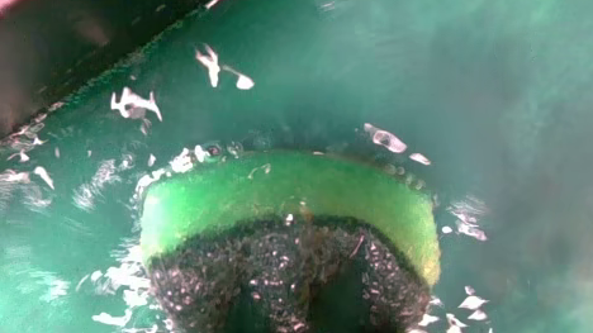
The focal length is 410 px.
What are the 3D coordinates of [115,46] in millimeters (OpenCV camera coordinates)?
(-29, -19, 65)

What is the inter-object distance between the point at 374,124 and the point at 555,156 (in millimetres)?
44

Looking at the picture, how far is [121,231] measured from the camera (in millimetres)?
86

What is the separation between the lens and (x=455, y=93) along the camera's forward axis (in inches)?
3.34

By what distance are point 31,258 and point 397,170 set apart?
0.08m

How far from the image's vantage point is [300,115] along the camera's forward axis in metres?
0.08

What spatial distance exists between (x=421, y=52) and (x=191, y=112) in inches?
1.83

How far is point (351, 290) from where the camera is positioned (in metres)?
0.07

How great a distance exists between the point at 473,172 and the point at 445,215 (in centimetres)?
1.2

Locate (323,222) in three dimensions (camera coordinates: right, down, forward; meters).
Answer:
(0.005, 0.010, 0.072)

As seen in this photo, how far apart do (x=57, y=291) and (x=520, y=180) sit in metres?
0.11

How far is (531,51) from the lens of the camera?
0.08m

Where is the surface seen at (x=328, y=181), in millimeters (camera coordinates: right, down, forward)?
(6, 3, 76)

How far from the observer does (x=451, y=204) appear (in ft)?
0.31

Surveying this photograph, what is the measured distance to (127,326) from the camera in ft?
0.31

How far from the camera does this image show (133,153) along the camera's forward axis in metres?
0.08

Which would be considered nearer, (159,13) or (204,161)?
(159,13)

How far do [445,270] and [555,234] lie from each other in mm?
29

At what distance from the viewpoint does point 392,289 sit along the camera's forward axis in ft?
0.24
